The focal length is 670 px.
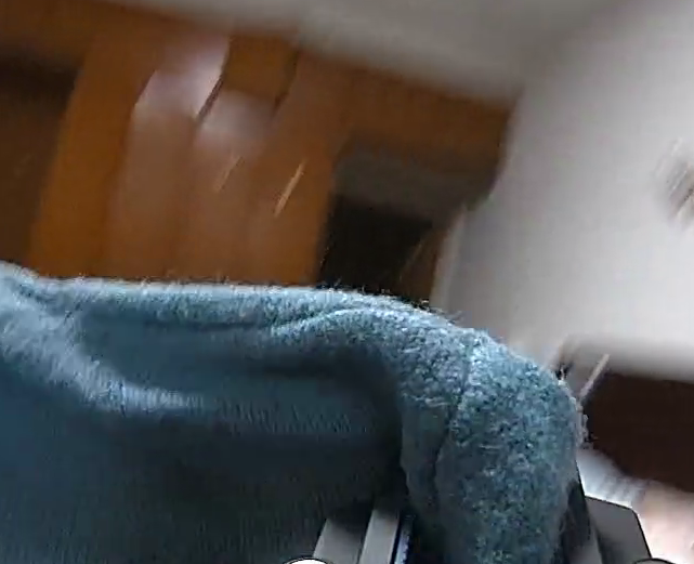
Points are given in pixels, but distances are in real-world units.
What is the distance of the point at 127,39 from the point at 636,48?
259.2cm

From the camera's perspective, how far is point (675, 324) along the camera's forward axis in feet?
6.52

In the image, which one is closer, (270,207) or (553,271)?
(553,271)

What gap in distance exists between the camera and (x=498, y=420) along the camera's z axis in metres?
0.09

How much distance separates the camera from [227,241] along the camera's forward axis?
346.0 centimetres

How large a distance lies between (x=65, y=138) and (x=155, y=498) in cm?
355.6

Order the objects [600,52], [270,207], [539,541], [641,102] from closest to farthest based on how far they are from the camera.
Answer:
[539,541] < [641,102] < [600,52] < [270,207]

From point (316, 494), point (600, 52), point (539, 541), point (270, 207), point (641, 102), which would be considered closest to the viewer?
point (539, 541)

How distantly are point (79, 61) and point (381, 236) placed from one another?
241.6 centimetres

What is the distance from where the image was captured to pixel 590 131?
2.84 metres

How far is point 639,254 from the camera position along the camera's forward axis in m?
2.27

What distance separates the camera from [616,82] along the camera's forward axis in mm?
2691

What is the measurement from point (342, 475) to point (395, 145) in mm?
3674

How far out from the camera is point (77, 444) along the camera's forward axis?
11.9 cm

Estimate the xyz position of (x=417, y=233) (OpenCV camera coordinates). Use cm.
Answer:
(48.4, -33.5, 458.3)

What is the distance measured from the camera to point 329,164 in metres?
3.59

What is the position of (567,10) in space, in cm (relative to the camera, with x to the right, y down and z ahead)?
(106.9, -138.4, 303.0)

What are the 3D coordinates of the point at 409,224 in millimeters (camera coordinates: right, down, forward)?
(434, -397, 4610)

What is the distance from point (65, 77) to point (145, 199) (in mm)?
1008

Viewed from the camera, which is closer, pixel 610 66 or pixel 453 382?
pixel 453 382

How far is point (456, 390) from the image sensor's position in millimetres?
93

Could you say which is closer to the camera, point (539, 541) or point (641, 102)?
point (539, 541)

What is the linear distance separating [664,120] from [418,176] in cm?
205.1
